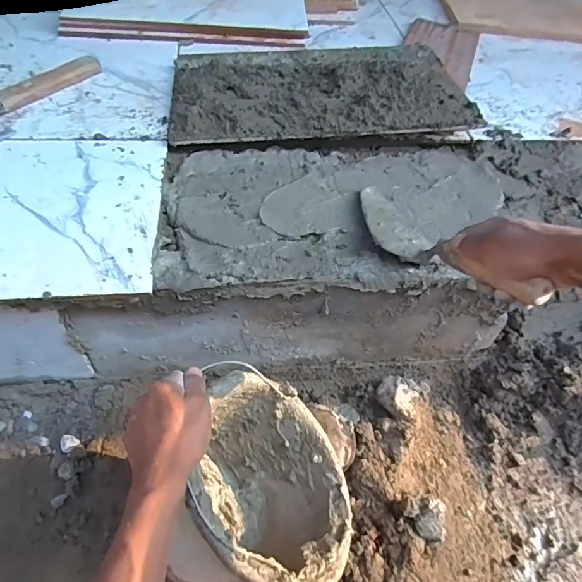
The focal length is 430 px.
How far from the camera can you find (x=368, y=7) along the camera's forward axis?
1.102 m

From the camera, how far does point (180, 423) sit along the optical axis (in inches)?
13.98

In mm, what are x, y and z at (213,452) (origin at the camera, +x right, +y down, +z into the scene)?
(-106, 219, 576)

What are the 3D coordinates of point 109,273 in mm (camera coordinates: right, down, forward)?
(-209, -20, 489)

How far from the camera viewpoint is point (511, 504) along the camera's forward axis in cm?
60.3

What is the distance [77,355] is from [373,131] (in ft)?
1.793

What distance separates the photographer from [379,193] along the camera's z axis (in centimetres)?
62.2

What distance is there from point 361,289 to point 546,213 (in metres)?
0.390

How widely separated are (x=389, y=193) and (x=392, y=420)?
1.121 ft

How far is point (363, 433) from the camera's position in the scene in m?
0.627

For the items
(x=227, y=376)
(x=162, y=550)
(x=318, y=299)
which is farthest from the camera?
(x=318, y=299)

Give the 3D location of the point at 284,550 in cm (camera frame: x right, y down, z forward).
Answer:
(-0.7, 30.6, 50.0)

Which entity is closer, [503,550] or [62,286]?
[62,286]

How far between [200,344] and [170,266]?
0.417 feet

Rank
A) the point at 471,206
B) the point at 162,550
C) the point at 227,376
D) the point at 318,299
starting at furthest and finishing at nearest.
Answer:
the point at 471,206
the point at 318,299
the point at 227,376
the point at 162,550

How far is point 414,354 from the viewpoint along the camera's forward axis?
66.8 cm

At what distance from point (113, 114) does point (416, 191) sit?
19.73 inches

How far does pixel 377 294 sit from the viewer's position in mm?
545

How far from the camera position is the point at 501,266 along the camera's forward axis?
0.400 m

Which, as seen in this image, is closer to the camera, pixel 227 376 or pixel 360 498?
pixel 227 376

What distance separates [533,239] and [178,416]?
342 millimetres

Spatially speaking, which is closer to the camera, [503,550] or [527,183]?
[503,550]

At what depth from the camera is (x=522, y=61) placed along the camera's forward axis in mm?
962
